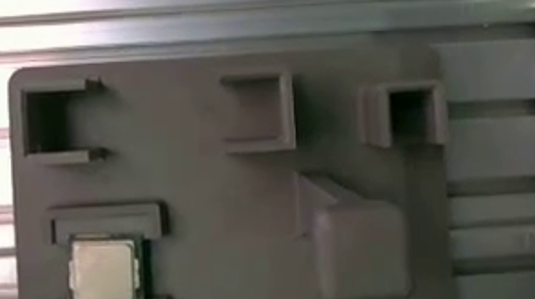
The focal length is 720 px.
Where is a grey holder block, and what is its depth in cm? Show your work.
Position in the image: (401, 113)
Edges: (359, 115), (446, 112)
Span in pixels = sqrt((446 - 359)^2 + (115 - 112)^2) = 87 px
True span ≈ 4.3 cm
Depth = focal length * true span / span in pixels = 720 * 4.3 / 87 = 35.6 cm
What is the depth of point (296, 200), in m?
0.361
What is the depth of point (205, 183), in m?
0.362
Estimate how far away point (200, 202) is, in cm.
36.2
